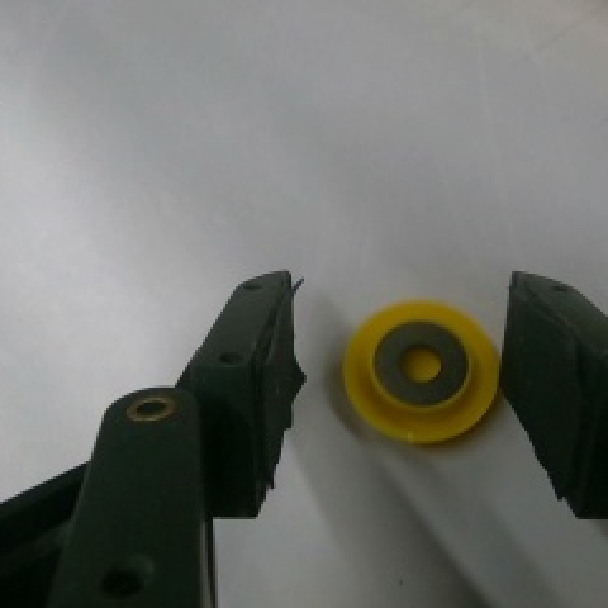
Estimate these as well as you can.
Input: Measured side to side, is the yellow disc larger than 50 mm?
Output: No.
